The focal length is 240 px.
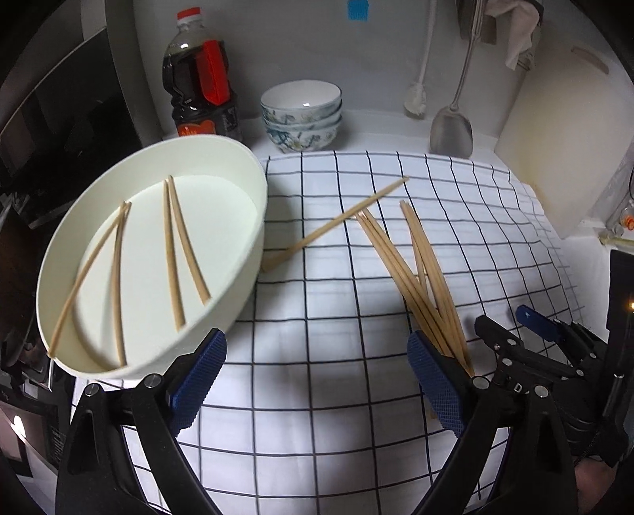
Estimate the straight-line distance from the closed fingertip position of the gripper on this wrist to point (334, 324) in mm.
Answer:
82

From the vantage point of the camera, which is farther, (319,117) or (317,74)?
(317,74)

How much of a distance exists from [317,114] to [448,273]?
0.251 meters

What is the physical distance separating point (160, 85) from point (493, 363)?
24.23 inches

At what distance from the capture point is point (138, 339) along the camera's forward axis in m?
0.168

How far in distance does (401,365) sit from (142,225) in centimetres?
32.2

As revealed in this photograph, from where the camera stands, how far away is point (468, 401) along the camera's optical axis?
61mm

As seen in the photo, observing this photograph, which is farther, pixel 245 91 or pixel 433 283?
pixel 245 91

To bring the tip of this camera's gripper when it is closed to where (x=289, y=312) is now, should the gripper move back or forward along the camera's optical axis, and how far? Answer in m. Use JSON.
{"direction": "forward", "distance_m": 0.083}

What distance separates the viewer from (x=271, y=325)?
0.206 meters

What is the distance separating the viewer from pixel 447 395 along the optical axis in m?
0.068

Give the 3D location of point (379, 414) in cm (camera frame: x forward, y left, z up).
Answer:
(16.5, -5.0, -12.0)

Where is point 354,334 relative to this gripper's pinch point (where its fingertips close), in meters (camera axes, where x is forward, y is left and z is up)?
(0.073, -0.033, -0.026)

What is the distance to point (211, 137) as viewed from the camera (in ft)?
0.781

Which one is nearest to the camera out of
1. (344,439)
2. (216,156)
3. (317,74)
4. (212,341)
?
(212,341)

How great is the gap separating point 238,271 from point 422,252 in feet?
0.643

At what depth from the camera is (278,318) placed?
0.210 m

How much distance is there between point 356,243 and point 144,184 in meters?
0.303

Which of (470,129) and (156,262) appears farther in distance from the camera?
(470,129)

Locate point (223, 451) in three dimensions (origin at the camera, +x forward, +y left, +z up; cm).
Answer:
(14.1, 7.4, -14.9)

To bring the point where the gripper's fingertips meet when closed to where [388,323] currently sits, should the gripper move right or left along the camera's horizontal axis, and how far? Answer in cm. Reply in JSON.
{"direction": "right", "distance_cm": 6.5}

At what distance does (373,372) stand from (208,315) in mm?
137

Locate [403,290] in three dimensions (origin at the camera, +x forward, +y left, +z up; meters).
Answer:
(0.225, -0.084, -0.024)

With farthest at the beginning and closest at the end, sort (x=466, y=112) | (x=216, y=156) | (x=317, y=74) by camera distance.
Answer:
(x=466, y=112)
(x=317, y=74)
(x=216, y=156)

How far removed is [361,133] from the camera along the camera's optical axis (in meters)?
0.401

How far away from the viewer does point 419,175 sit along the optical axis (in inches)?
12.50

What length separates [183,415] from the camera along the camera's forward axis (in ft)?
0.206
